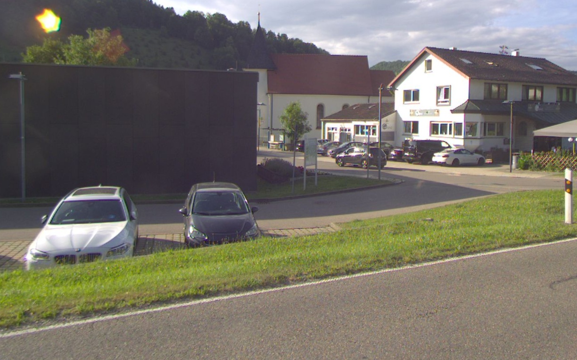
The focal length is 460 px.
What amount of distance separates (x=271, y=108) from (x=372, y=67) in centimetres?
1855

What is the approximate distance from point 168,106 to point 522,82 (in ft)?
113

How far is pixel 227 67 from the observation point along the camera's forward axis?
23.0m

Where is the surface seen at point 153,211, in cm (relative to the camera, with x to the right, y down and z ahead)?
(-478, 104, 1678)

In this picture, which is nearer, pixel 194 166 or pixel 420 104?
pixel 194 166

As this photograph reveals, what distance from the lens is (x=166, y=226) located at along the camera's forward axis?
13961 millimetres

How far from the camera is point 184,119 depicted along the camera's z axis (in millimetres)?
21878

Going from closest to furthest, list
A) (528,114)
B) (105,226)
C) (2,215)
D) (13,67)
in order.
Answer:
(105,226) < (2,215) < (13,67) < (528,114)

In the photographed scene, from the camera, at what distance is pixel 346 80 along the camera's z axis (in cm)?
7175

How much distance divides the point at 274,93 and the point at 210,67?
49.0 meters

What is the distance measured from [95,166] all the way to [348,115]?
3535cm

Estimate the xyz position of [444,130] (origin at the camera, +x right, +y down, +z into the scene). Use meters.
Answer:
(14.21, -4.32, 41.78)

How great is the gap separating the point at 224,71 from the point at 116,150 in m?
6.11

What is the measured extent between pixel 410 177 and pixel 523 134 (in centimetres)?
2227

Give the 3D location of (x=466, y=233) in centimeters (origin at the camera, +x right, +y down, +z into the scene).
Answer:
(292, 84, 762)

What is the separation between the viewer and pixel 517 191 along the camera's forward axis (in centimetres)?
1669

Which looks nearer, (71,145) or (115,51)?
(71,145)

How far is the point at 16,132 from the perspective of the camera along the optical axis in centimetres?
2030

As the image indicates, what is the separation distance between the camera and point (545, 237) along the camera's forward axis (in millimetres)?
7726

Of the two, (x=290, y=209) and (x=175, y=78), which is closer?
(x=290, y=209)

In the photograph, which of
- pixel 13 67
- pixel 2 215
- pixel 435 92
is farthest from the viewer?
pixel 435 92

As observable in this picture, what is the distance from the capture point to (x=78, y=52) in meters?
56.9

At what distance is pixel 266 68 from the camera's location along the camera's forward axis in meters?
72.0
